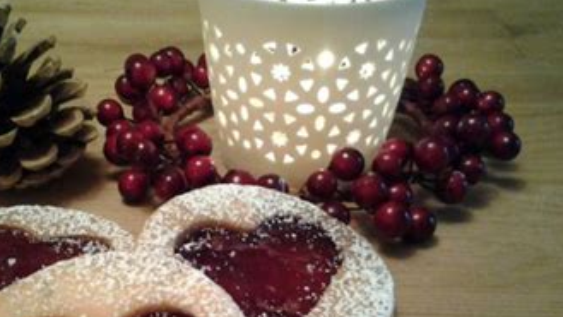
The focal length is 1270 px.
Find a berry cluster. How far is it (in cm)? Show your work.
Position in the image: (344, 177)
Edges: (101, 122), (515, 156)
Apparent size = √((515 - 101)² + (156 - 122)²) = 415 px
Physical size ≈ 11.7 cm
Depth = focal length · physical size / apparent size = 1270 · 11.7 / 415 = 35.8 cm
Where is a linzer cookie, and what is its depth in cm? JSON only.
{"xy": [284, 285], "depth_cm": 30.5}
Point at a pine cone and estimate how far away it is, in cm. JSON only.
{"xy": [5, 96], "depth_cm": 34.8}
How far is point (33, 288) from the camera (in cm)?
28.7
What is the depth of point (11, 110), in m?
0.349
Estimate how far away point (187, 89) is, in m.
0.395
